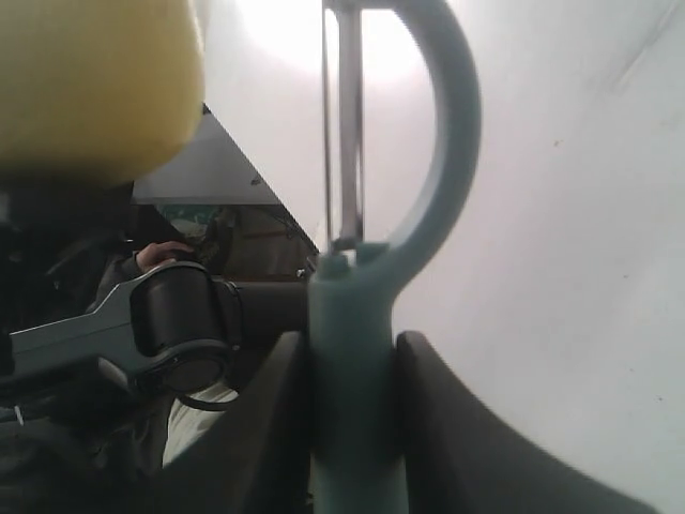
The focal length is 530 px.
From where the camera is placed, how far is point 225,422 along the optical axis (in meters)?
0.079

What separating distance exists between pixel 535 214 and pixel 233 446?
275 mm

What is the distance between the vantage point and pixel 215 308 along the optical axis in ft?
1.417

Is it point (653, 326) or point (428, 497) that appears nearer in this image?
point (428, 497)

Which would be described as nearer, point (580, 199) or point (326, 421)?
point (326, 421)

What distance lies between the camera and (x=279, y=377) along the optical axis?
0.094 metres

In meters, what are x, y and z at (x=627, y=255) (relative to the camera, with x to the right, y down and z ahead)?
(0.143, 0.011, 0.266)

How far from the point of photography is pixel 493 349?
332mm

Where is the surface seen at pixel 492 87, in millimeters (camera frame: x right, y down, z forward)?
(99, -96, 346)

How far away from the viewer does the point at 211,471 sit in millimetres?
67

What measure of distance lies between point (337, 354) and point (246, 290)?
37.2 cm

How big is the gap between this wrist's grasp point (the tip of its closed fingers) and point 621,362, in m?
0.204

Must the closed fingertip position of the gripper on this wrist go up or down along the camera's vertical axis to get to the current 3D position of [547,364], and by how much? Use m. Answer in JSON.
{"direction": "down", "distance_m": 0.042}

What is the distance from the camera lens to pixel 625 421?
0.261m

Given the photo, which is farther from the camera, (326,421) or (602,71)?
(602,71)

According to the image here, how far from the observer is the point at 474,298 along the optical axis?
1.144 ft

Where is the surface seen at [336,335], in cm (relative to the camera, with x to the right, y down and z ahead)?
(-0.1, 1.9, 10.0)

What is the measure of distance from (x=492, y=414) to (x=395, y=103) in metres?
0.376

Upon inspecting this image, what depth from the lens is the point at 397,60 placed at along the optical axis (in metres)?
0.432

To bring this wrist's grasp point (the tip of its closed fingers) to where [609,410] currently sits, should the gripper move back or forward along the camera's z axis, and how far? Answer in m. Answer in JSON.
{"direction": "forward", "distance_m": 0.148}

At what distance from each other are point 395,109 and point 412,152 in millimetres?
45

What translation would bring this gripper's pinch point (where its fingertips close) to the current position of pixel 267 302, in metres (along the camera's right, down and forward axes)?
(-0.064, 0.028, 0.339)

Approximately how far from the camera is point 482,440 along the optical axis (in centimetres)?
7.5

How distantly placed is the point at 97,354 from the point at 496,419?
375 millimetres

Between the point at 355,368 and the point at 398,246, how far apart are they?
0.97 inches

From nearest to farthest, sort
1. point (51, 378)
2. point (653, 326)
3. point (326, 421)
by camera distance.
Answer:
1. point (326, 421)
2. point (653, 326)
3. point (51, 378)

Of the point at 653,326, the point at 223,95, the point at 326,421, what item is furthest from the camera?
the point at 223,95
